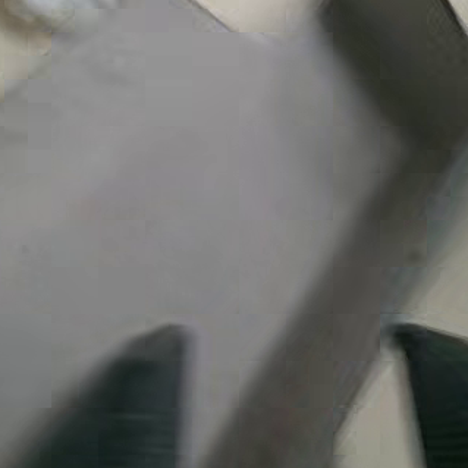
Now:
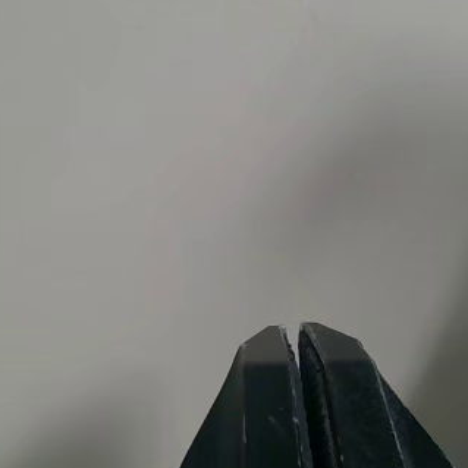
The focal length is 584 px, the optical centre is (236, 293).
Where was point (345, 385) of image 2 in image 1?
on the gripper
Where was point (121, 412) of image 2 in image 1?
out of view
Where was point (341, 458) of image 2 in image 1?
on the gripper
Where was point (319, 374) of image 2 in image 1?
on the gripper
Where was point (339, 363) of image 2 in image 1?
on the gripper
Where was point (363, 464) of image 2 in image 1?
on the gripper
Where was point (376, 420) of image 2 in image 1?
on the gripper
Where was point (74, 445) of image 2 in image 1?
out of view
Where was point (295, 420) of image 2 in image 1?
on the gripper
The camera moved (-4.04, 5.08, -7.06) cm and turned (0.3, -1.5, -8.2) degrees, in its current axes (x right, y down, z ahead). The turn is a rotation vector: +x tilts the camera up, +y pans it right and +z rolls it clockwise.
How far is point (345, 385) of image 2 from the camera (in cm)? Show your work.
Match in image 1: it moves with the camera, so can't triangulate
Estimated depth ≈ 7.4 cm
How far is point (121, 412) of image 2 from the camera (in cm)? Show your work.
Match in image 1: out of view, so can't triangulate
Estimated depth ≈ 14.3 cm
